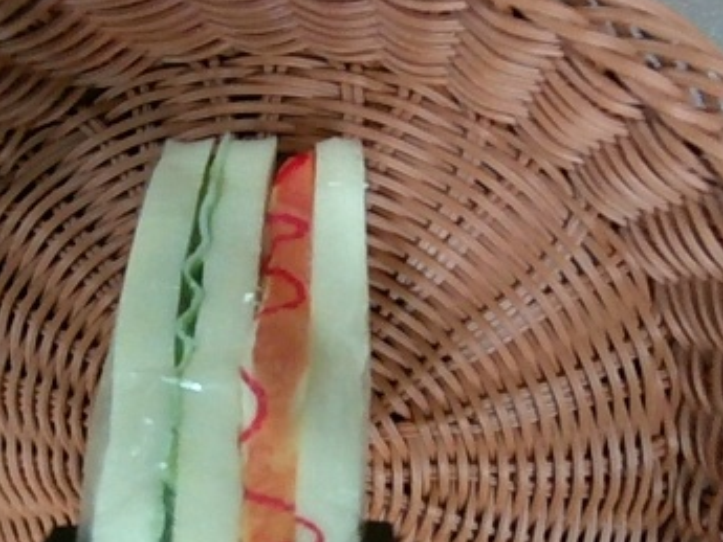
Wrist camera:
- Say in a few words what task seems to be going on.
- Picking or placing a wrapped sandwich
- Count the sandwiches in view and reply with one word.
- One
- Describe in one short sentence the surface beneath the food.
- The surface is brown woven wicker.
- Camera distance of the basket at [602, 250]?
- Approximately 20.7 centimeters.
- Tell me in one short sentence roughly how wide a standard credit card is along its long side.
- A standard credit card is about 8.6 centimetres along its long side.
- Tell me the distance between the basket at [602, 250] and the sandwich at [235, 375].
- Approximately 10.3 centimeters.
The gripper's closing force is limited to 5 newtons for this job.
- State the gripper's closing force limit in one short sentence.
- The closing force limit is 5 newtons.
